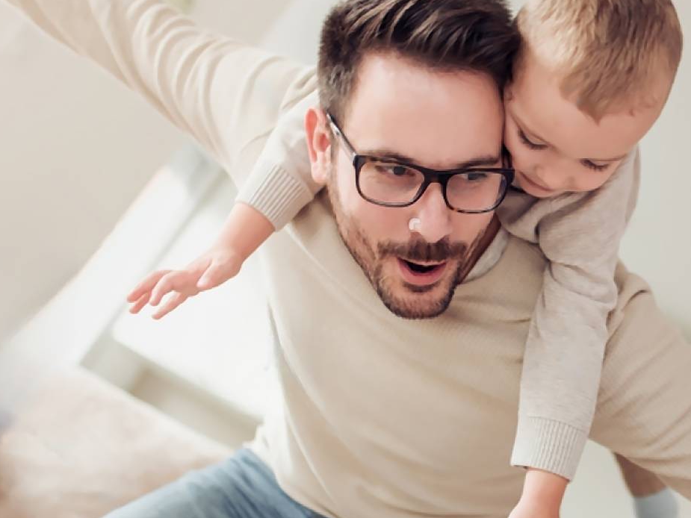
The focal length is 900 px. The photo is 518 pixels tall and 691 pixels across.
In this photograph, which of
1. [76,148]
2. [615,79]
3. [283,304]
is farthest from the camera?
[76,148]

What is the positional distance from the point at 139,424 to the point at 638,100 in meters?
0.96

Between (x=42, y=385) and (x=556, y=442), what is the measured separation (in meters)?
0.93

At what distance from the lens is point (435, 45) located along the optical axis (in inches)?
30.4

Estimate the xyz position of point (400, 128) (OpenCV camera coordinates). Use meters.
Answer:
(0.05, -0.12, 0.79)

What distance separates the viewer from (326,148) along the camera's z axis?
902 mm

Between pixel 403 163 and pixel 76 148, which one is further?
pixel 76 148

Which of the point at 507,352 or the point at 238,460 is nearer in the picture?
the point at 507,352

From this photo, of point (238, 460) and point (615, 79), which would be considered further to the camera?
point (238, 460)

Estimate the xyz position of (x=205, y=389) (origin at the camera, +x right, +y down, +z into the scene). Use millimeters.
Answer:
(-242, 226, 1578)

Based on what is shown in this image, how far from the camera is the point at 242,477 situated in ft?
3.77

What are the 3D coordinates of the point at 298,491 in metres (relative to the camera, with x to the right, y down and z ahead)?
(-0.06, 0.28, 1.10)

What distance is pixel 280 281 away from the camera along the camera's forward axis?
104cm

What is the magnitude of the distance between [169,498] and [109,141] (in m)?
0.71

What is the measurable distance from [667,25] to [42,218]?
1.08 meters

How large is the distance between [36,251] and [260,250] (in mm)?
569

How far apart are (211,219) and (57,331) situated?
348 mm

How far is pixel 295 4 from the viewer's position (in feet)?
5.54

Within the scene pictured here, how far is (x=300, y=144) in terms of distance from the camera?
38.1 inches

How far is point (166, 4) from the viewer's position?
3.78 feet

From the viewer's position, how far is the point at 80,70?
1.53 metres

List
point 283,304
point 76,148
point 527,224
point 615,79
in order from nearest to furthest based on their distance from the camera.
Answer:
point 615,79
point 527,224
point 283,304
point 76,148

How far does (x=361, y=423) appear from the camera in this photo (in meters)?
1.01
